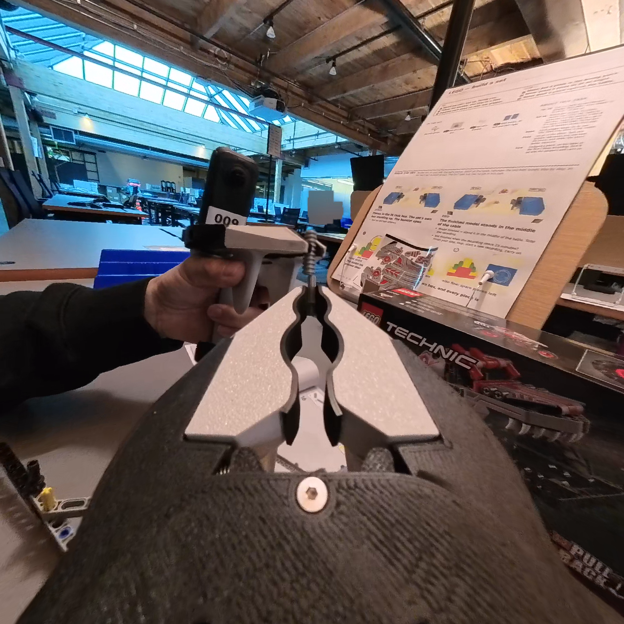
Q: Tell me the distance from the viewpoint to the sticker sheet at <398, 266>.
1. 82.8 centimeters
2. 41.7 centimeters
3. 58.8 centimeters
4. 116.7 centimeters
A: 2. 41.7 centimeters
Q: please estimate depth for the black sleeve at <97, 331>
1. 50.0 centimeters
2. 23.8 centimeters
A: 2. 23.8 centimeters
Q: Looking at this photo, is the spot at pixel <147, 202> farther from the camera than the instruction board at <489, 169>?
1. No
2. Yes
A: 2. Yes
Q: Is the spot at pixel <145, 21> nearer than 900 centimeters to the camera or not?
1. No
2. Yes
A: 2. Yes
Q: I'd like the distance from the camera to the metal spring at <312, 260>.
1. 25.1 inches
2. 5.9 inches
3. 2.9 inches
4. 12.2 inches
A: 2. 5.9 inches
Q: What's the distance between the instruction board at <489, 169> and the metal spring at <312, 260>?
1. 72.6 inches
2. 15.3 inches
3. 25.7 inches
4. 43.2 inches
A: 2. 15.3 inches
